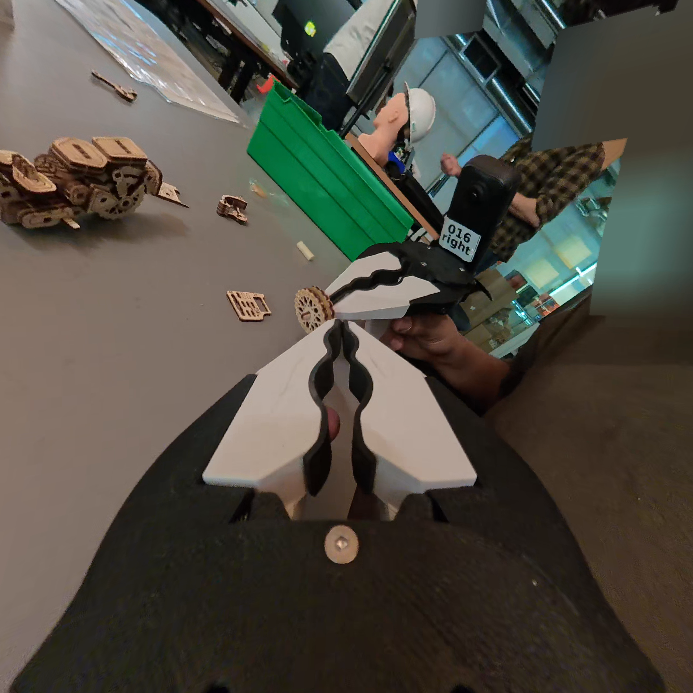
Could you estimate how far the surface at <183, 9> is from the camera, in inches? 68 inches
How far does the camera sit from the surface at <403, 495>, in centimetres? 7 centimetres
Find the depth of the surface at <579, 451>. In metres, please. 0.18 metres
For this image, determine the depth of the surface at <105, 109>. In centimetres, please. 26 centimetres
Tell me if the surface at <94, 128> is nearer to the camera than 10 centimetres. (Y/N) N
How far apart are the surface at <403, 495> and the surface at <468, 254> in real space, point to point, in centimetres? 25 centimetres
